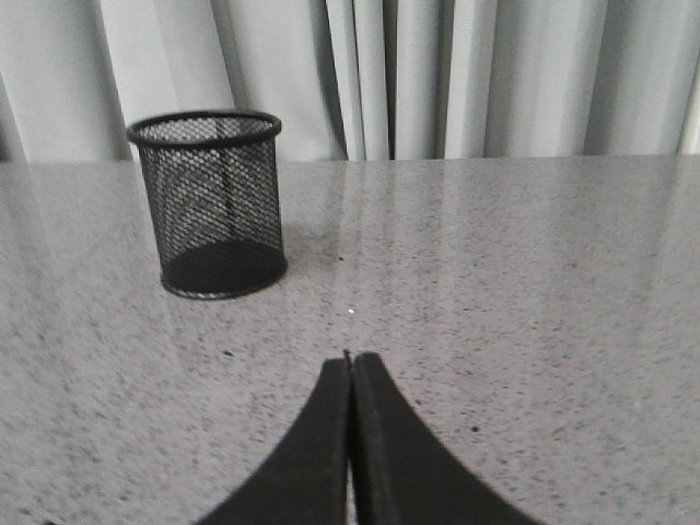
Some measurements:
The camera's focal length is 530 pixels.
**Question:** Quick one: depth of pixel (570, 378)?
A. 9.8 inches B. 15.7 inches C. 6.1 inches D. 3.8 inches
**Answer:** A

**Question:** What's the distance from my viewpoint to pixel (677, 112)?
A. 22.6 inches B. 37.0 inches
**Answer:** A

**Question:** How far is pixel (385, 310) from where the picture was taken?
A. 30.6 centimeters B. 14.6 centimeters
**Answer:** A

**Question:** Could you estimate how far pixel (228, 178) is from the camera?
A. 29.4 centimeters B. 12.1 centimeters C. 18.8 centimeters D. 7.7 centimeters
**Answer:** A

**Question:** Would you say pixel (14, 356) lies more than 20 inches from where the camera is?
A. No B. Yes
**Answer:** A

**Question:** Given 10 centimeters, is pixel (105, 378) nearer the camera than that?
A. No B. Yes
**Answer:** A

